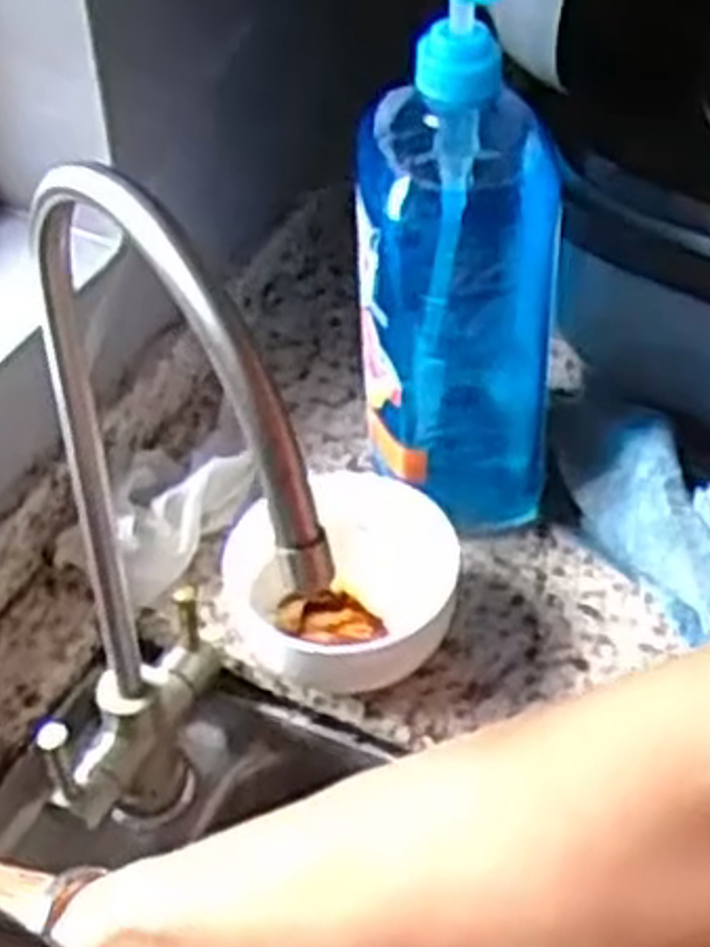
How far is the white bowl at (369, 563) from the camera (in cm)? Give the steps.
Edges: (220, 576), (459, 576)
Real size ≈ 11.1 cm
Size in pixels = 459 - 220 = 239 px
Focal length ≈ 1380 px
Depth = focal length × real size / size in pixels = 1380 × 11.1 / 239 = 64.1 cm
